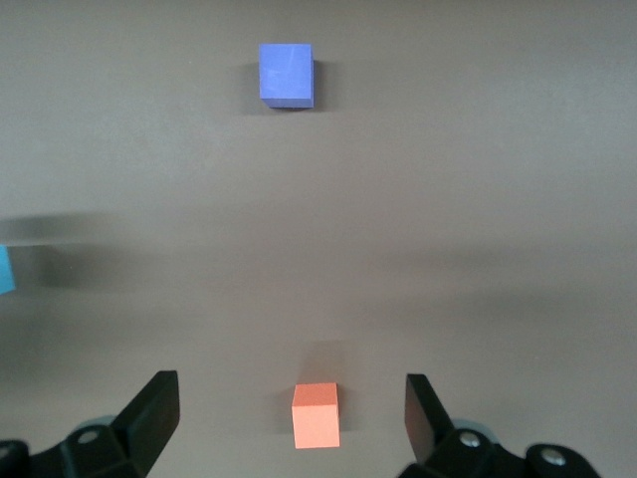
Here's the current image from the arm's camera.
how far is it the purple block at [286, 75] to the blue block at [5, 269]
approx. 18.8 inches
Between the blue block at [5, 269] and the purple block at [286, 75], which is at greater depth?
the blue block
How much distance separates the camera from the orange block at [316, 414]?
approx. 20.2 inches
